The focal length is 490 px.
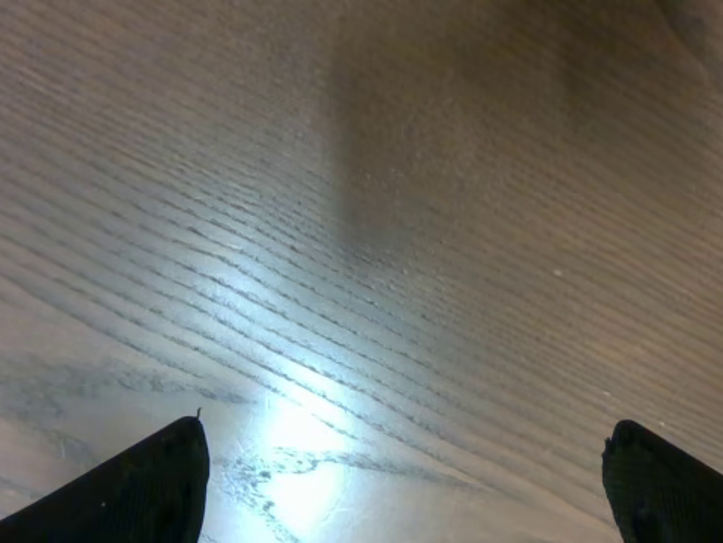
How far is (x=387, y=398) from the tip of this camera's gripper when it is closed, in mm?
104

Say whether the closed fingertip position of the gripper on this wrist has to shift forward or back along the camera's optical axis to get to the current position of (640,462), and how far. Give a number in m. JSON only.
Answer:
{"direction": "back", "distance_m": 0.017}

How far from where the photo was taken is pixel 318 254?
18.2 centimetres

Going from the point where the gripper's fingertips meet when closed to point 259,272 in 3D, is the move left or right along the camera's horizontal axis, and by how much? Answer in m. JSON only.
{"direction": "left", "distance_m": 0.045}

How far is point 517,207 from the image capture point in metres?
0.175

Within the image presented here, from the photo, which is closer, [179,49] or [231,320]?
[179,49]

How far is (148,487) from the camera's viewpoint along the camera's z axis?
7.8 centimetres

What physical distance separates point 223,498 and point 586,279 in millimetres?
174

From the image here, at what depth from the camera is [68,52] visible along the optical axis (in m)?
0.166

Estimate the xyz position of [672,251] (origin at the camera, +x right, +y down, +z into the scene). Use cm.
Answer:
(12.0, -0.8, 17.8)

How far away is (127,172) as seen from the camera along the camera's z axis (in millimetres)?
175

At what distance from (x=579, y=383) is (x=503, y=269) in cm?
6.0

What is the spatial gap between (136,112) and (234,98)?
33 mm

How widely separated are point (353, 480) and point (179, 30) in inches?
7.11

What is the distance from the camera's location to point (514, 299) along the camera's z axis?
0.184m

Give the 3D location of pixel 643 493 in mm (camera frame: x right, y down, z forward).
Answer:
(47, 37, 76)

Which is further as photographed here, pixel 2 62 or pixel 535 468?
pixel 535 468

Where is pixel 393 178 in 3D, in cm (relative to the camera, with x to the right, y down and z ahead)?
(1.2, -3.3, 17.4)

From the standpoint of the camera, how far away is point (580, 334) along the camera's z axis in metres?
0.188

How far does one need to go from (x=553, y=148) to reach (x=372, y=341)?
0.321 ft

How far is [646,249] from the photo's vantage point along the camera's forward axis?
0.178m

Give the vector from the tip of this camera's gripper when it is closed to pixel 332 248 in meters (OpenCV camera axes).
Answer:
(-0.018, -0.042, 0.086)

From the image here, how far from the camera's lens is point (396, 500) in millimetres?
210

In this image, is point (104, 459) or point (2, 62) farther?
point (104, 459)

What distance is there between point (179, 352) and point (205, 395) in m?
0.020
